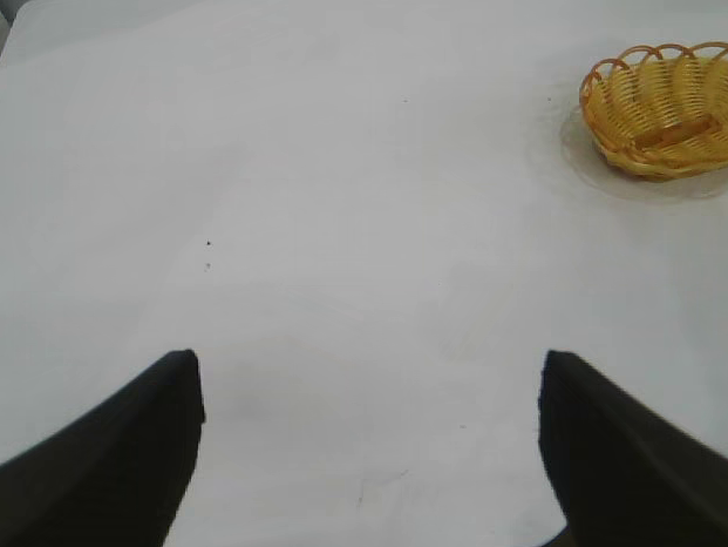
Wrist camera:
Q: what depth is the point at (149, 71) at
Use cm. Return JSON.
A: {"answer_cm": 54}
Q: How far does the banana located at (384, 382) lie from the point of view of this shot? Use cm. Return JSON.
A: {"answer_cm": null}
